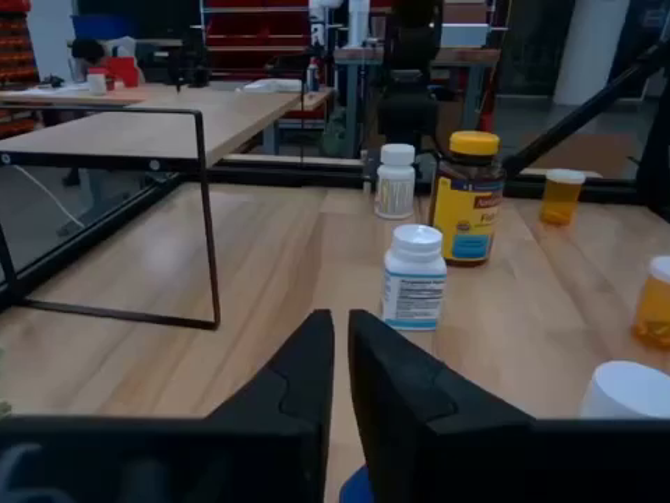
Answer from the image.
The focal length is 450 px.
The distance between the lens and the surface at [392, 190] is 61 cm.
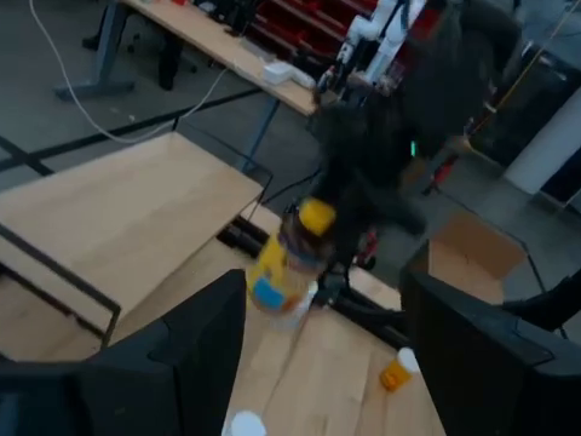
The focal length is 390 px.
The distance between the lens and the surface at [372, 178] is 39 cm.
